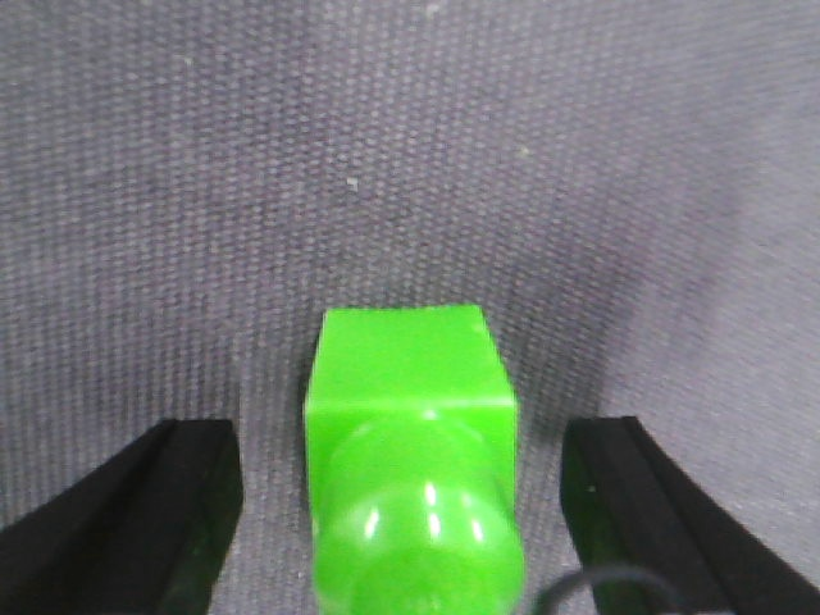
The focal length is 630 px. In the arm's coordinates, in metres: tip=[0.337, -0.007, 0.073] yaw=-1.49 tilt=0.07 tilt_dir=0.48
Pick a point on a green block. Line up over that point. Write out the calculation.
Green block: at (404, 365)
Where the gripper would land: (394, 417)
Offset right in the image ≈ 0.001 m
Offset up in the image ≈ 0.022 m
Image right, in the arm's axes = (cos(yaw), sin(yaw)) = (cos(-1.49), sin(-1.49)) = (0.081, -0.997)
Image up, in the arm's axes = (-sin(yaw), cos(yaw)) = (0.997, 0.081)
Move = offset right × image right + offset up × image up = 0.001 × (0.081, -0.997) + 0.022 × (0.997, 0.081) = (0.022, 0.001) m
New position = tip + move = (0.337, -0.007) + (0.022, 0.001) = (0.359, -0.006) m
Distance to move = √(0.022² + 0.001²) = 0.022 m
Lined up already (within 0.02 m)? 0.022 ≥ 0.02, so no
